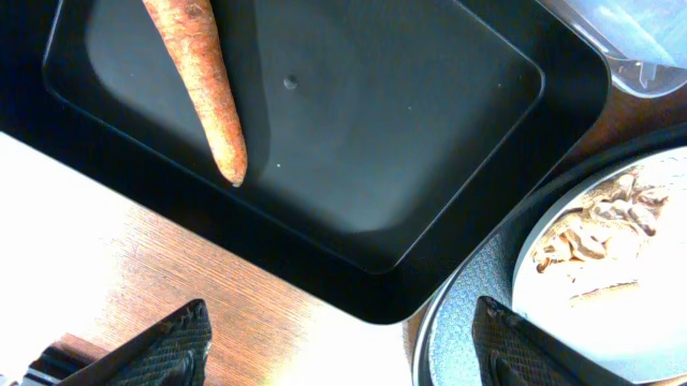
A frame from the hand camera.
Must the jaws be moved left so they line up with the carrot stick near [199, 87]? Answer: Yep
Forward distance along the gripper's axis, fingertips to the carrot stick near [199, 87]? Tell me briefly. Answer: About 0.111 m.
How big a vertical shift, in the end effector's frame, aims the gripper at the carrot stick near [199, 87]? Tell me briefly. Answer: 0.043 m up in the wrist view.
